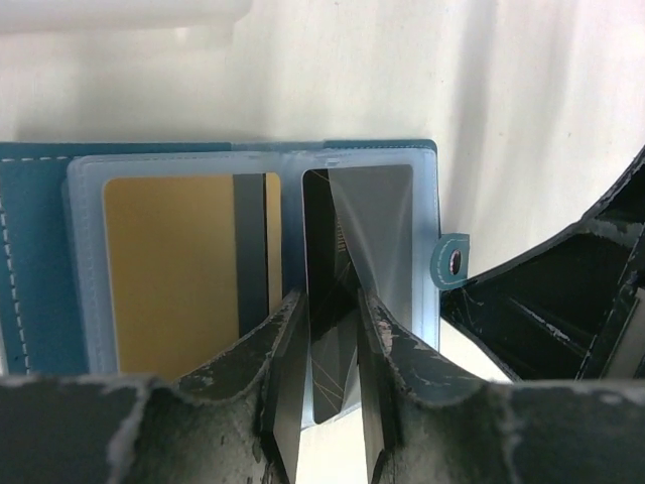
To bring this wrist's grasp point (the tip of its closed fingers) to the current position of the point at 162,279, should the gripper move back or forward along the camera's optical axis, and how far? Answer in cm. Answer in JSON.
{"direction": "back", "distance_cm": 3.7}

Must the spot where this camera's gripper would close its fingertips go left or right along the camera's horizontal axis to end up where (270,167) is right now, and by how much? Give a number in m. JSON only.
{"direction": "left", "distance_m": 0.018}

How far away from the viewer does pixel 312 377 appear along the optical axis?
14.7 cm

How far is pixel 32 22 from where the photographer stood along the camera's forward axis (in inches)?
3.99

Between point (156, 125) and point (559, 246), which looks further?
point (559, 246)

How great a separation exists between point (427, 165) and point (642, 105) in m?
0.265

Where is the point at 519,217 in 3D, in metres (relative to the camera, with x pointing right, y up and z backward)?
(0.109, 0.014, -0.237)

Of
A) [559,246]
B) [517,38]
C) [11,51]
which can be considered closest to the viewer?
[11,51]

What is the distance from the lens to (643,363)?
0.105 metres

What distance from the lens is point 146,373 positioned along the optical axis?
0.369ft

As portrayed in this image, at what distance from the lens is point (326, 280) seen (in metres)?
0.147

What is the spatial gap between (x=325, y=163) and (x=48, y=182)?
78 mm

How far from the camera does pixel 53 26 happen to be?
0.104 meters

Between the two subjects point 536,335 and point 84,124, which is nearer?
point 84,124

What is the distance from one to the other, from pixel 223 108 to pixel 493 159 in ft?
0.471

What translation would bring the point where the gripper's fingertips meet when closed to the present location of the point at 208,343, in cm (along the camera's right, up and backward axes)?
(-3.5, -0.9, 2.8)

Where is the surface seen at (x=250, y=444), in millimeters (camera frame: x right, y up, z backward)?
(-11, -30, -64)

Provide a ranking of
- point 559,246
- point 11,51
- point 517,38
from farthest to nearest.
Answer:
point 517,38
point 559,246
point 11,51

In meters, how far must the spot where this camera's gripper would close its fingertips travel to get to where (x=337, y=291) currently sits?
0.003

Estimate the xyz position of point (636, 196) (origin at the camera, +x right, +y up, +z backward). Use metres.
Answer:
(0.093, 0.014, -0.124)

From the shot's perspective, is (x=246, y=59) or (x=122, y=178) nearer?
(x=122, y=178)

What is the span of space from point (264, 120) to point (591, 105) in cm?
24.1

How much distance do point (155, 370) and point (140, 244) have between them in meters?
0.033

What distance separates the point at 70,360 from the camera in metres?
0.112

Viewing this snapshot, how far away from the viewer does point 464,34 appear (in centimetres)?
19.2

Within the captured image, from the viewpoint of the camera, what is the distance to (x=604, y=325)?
116 millimetres

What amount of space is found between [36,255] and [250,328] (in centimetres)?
5.7
